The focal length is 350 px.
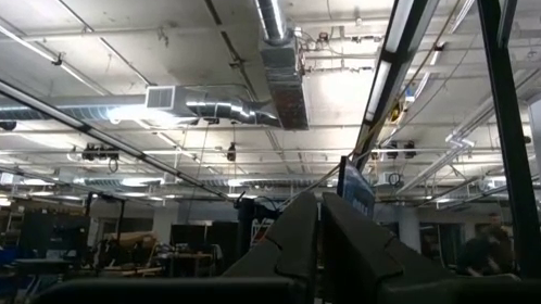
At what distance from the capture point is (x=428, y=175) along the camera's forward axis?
5.232 m

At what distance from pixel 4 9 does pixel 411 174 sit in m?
5.282

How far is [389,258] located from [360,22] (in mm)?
3040

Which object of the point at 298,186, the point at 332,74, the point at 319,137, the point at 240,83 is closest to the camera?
the point at 332,74

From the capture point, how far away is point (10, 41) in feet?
11.065

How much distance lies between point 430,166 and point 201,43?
3.655 meters

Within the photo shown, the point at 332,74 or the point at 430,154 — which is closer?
the point at 332,74

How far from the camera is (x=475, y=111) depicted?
379.2 centimetres

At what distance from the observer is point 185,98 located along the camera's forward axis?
12.106 feet

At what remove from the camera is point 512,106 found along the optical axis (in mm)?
703

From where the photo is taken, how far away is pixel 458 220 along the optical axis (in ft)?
16.930

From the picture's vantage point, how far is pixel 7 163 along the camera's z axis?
558.8cm

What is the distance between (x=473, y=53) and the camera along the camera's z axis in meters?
2.999

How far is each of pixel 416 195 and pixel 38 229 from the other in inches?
200.87

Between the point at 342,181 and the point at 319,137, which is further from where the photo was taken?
the point at 319,137

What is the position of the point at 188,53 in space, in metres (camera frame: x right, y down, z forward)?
(-0.797, -0.960, 3.449)

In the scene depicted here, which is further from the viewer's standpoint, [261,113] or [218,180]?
[218,180]

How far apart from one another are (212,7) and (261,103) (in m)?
1.278

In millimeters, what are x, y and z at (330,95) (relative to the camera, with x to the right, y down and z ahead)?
(670, -632, 3859)

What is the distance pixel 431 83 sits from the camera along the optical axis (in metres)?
3.493

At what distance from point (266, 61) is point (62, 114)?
2.349m

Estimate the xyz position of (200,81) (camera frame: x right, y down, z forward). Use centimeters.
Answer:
(-77.2, -77.7, 392.0)

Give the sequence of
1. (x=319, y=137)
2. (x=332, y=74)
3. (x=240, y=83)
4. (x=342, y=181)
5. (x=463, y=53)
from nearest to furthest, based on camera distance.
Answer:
(x=342, y=181) < (x=463, y=53) < (x=332, y=74) < (x=240, y=83) < (x=319, y=137)
